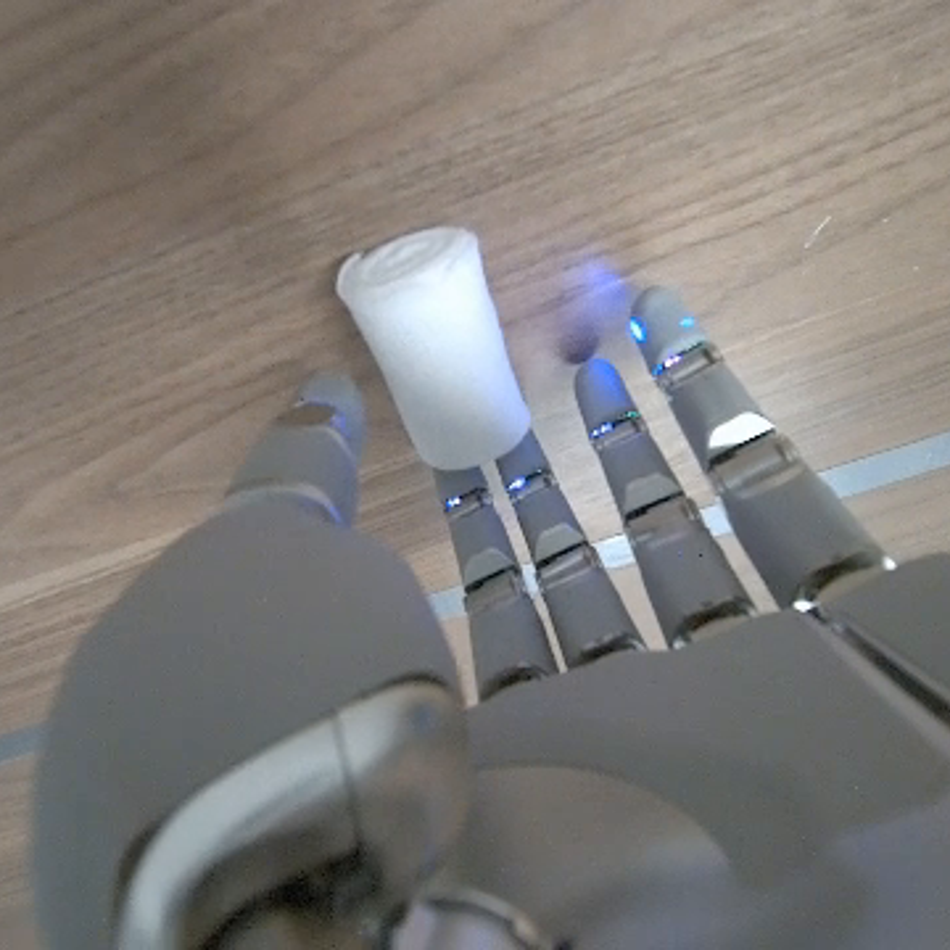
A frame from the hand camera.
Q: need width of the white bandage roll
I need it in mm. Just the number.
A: 31
